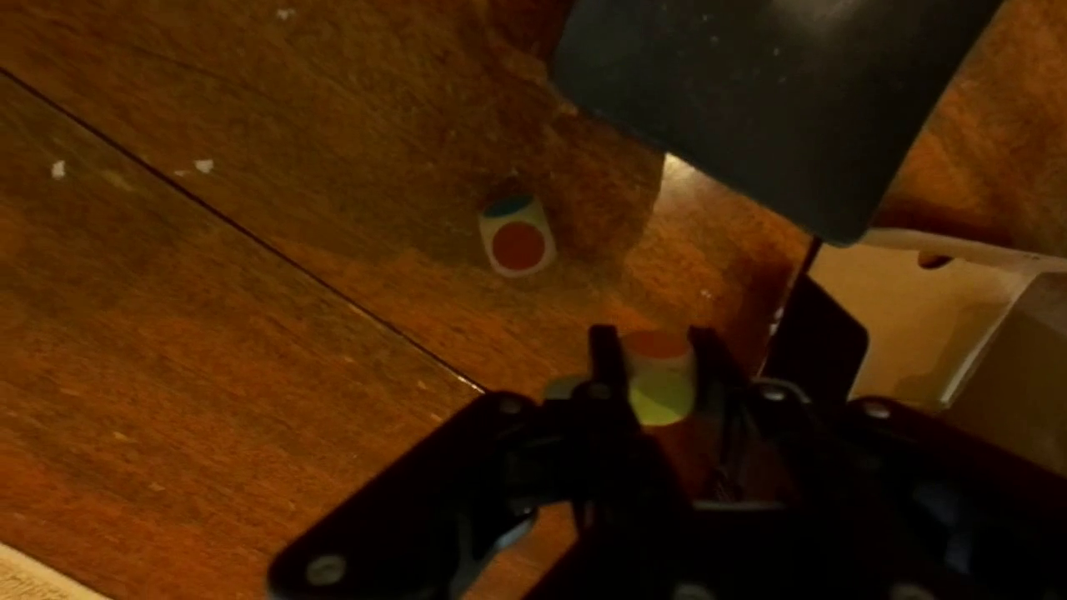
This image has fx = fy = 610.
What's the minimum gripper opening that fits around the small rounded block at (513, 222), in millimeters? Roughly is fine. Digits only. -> 19
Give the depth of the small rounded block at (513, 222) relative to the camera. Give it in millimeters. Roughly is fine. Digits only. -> 172
